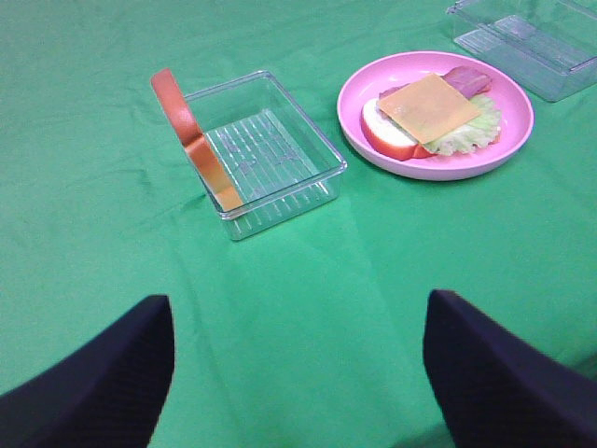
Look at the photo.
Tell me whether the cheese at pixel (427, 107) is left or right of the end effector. Easy: right.
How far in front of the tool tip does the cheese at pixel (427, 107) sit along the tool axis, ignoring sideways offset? Close to 41 centimeters.
